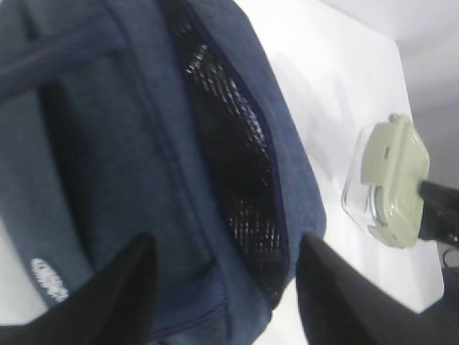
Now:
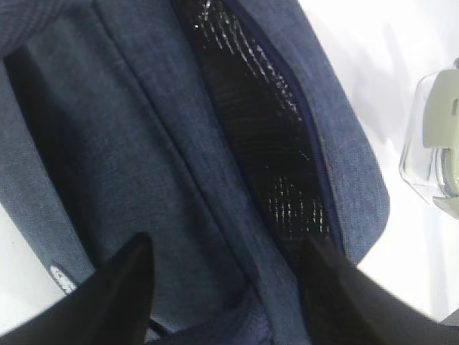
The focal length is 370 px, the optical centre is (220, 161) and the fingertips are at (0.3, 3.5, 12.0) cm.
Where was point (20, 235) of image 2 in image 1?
[4, 232]
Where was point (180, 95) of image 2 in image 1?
[177, 118]
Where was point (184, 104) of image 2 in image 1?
[179, 125]
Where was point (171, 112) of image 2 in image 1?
[171, 129]
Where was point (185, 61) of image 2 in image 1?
[181, 94]
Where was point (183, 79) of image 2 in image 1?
[180, 107]
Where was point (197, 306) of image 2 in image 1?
[173, 280]
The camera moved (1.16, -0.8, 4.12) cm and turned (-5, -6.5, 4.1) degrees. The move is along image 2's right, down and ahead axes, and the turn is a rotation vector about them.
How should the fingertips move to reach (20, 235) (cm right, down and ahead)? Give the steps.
Same point in image 1: (4, 232)
Lens distortion: small
With the camera's turn undone = (4, 232) rotated by (5, 6.5, -4.1) degrees = (63, 209)
Parallax in x = 63 − 20 = 43 px
Pixels from centre = 63 − 220 = -157 px
Depth = (focal length × move right − pixels from centre × move ahead) / parallax = (370 × 1.16 − (-157) × 4.12) / 43 = (429.2 − (-646.84)) / 43 = 1076.04 / 43 = 25.0 cm
Right of the camera ≈ -13.3 cm
Down from the camera ≈ 5.0 cm
From the fingertips = (right, down, depth) − fingertips = (-13.3, 5.0, 25.0) − (0.3, 3.5, 12.0) = (-13.6, 1.5, 13.0) cm
Would the fingertips close on that exact spot? no
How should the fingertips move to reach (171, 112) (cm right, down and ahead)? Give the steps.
Same point in image 1: (171, 129)
Lens distortion: small
With the camera's turn undone = (171, 129) rotated by (5, 6.5, -4.1) degrees = (210, 99)
Parallax in x = 210 − 171 = 39 px
Pixels from centre = 210 − 220 = -10 px
Depth = (focal length × move right − pixels from centre × move ahead) / parallax = (370 × 1.16 − (-10) × 4.12) / 39 = (429.2 − (-41.2)) / 39 = 470.4 / 39 = 12.1 cm
Right of the camera = (x − centre x) × depth / focal length = (171 − 220) × 12.1 / 370 = -1.6 cm
Down from the camera = (y − centre y) × depth / focal length = (112 − 161) × 12.1 / 370 = -1.6 cm
From the fingertips = (right, down, depth) − fingertips = (-1.6, -1.6, 12.1) − (0.3, 3.5, 12.0) = (-1.9, -5.1, 0.1) cm
Would the fingertips close on that exact spot? no
